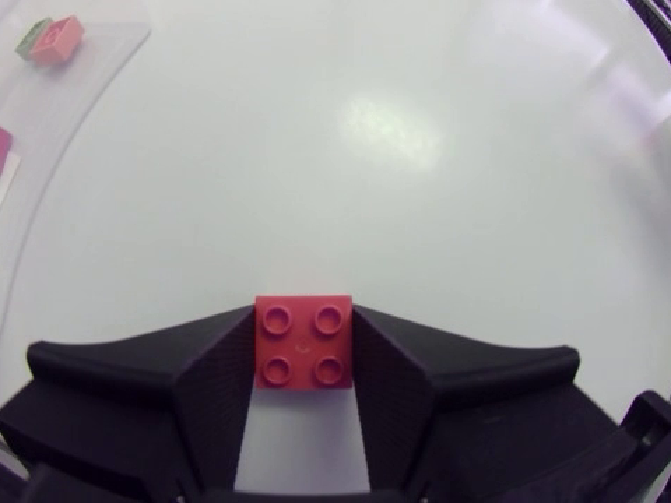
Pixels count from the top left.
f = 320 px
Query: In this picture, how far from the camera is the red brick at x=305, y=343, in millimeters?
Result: 101 mm.
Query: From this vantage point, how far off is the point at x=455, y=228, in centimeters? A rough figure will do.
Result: 13 cm.
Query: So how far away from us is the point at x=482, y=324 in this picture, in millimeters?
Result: 122 mm.
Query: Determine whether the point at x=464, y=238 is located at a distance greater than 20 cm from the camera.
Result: No.
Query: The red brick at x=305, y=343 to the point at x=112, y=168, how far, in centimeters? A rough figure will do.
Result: 12 cm.
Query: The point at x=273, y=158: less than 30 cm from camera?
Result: Yes.
